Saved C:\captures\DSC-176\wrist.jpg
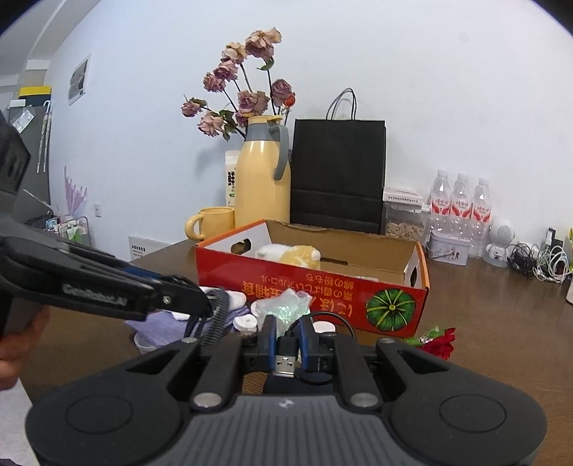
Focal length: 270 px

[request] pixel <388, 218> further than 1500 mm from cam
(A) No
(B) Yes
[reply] A
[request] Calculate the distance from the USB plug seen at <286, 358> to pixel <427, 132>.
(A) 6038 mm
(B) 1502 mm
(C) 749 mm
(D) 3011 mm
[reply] C
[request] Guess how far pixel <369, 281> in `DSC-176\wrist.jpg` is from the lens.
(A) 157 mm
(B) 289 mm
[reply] B
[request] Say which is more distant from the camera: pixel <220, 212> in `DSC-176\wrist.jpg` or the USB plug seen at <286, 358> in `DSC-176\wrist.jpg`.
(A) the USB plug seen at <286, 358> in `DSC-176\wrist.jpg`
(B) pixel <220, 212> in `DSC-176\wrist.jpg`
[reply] B
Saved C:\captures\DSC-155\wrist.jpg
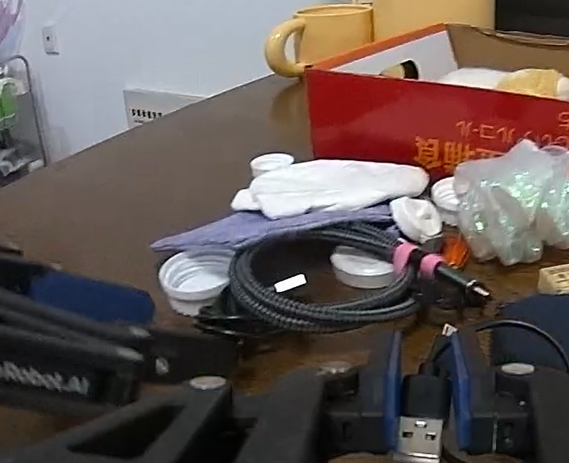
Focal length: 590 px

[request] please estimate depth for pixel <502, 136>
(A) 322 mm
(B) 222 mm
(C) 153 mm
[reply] A
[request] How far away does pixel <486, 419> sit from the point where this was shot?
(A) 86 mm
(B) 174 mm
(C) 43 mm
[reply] A
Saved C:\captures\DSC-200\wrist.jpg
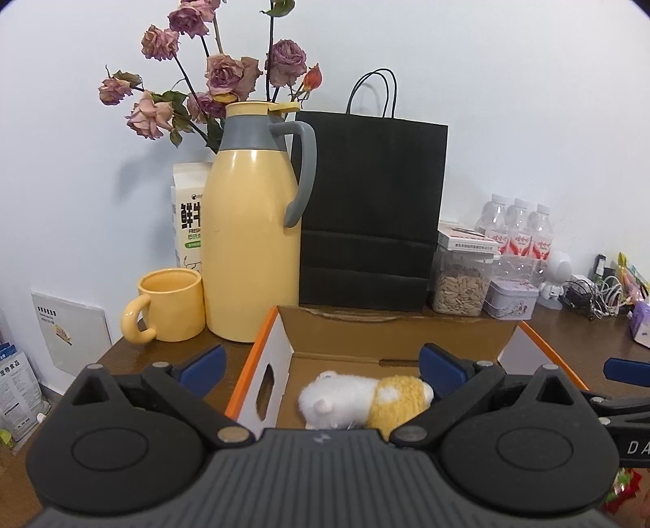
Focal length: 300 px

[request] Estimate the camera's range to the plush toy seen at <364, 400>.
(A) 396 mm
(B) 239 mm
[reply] B
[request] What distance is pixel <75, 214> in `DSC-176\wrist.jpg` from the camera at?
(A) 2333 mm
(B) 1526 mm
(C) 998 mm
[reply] B
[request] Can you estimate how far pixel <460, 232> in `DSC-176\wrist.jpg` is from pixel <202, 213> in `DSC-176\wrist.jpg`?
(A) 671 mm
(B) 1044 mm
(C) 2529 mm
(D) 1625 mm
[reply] A
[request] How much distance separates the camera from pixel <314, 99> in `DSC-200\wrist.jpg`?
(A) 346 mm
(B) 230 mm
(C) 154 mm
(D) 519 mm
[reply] D
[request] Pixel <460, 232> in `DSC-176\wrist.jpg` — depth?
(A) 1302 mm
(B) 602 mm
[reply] B
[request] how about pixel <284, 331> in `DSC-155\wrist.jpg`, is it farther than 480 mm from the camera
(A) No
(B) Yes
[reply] A
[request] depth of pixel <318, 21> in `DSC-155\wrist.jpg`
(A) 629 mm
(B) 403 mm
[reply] A
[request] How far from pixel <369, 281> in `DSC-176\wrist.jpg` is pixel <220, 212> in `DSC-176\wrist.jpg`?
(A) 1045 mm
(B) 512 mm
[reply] B
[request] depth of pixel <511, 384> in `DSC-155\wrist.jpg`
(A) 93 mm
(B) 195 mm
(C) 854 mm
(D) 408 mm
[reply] A
